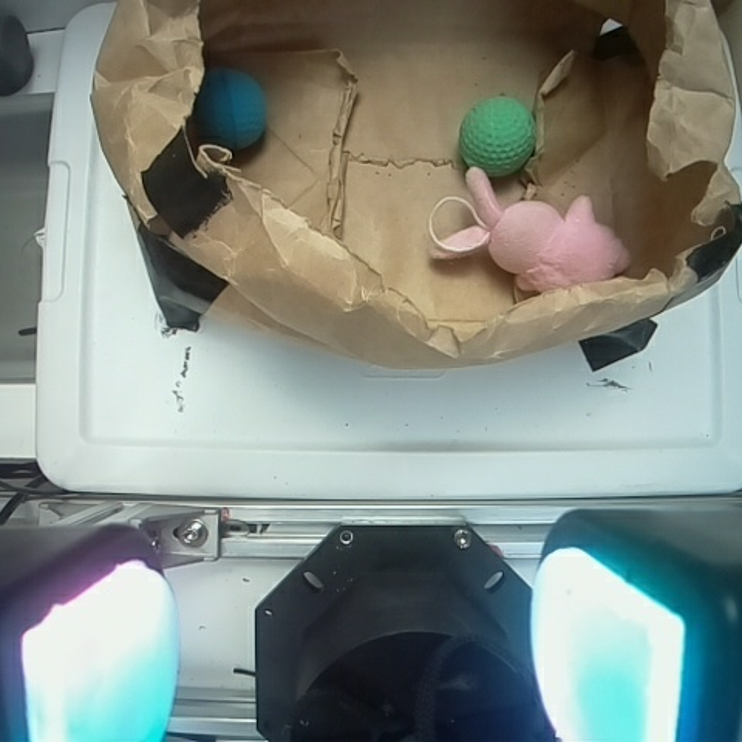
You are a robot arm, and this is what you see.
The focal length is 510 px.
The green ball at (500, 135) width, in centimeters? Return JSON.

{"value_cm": 4.0}

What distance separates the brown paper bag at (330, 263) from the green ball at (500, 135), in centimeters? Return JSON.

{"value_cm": 15.5}

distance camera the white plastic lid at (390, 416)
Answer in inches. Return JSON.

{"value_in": 11.3}

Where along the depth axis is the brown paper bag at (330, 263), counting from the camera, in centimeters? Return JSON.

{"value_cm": 17.0}

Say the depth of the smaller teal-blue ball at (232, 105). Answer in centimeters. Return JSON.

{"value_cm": 26.3}

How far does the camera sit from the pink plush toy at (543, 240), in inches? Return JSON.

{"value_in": 10.3}

